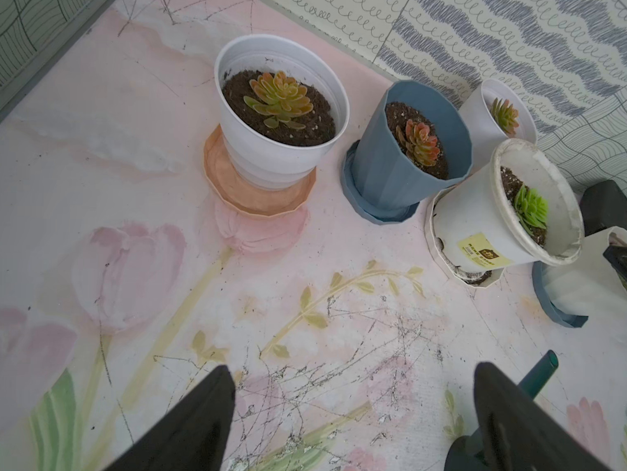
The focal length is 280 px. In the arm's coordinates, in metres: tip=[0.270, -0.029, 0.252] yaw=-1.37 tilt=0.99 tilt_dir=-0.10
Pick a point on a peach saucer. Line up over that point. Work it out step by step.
Peach saucer: at (259, 199)
Going straight down, the gripper lands at: (260, 370)
Error right in the image ~ -0.028 m
Error up in the image ~ 0.176 m
Image right, in the arm's axes = (cos(yaw), sin(yaw)) = (cos(-1.37), sin(-1.37)) = (0.199, -0.980)
Image up, in the arm's axes = (-sin(yaw), cos(yaw)) = (0.980, 0.199)
Move = error right * image right + error up * image up = -0.028 * (0.199, -0.980) + 0.176 * (0.980, 0.199) = (0.167, 0.062) m
Goal = tip + move = (0.270, -0.029) + (0.167, 0.062) = (0.437, 0.033) m
Length of the move = sqrt(0.167**2 + 0.062**2) = 0.178 m
Lined up to begin with (within 0.02 m)? 0.178 >= 0.02, so no
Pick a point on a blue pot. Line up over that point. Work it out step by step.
Blue pot: at (392, 170)
Going straight down, the gripper lands at: (260, 370)
Error right in the image ~ 0.105 m
Error up in the image ~ 0.193 m
Image right, in the arm's axes = (cos(yaw), sin(yaw)) = (cos(-1.37), sin(-1.37)) = (0.199, -0.980)
Image up, in the arm's axes = (-sin(yaw), cos(yaw)) = (0.980, 0.199)
Move = error right * image right + error up * image up = 0.105 * (0.199, -0.980) + 0.193 * (0.980, 0.199) = (0.210, -0.064) m
Goal = tip + move = (0.270, -0.029) + (0.210, -0.064) = (0.480, -0.093) m
Length of the move = sqrt(0.210**2 + (-0.064)**2) = 0.220 m
Lined up to begin with (within 0.02 m)? 0.220 >= 0.02, so no
